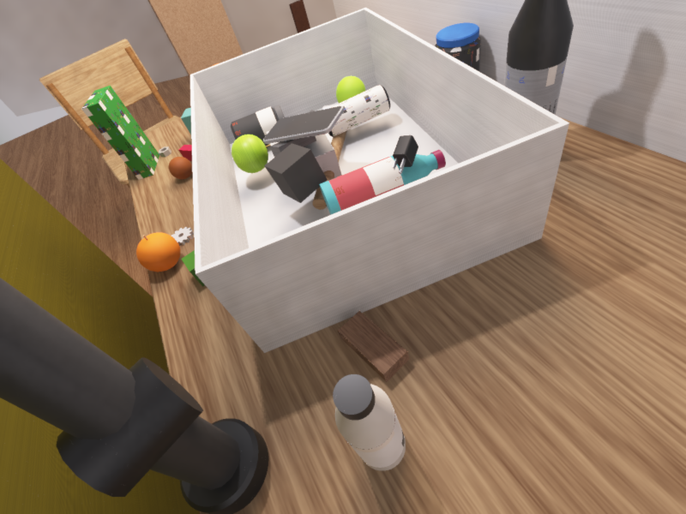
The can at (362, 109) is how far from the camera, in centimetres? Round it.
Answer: ~71 centimetres.
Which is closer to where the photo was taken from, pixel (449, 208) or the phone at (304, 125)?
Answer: Pixel (449, 208).
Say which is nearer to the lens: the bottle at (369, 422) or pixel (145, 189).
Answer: The bottle at (369, 422).
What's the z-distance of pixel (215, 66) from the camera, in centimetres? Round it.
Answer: ~76 centimetres.
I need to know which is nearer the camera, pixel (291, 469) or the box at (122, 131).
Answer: Pixel (291, 469).
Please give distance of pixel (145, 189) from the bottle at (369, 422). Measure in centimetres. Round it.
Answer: ~79 centimetres.
